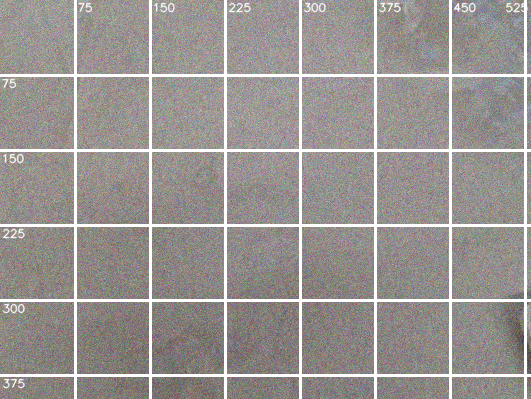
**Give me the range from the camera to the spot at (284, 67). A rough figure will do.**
Around 10 inches.

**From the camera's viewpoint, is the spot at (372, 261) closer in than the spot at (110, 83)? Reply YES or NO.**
YES

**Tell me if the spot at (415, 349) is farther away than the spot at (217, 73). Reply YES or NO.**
NO

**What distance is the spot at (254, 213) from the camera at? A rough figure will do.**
It's about 9 inches away.

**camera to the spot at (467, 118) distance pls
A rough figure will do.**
Roughly 9 inches from the viewpoint.

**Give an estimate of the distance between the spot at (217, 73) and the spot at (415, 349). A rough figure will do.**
4 inches

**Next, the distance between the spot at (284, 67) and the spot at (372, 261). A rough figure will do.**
Somewhere around 3 inches.

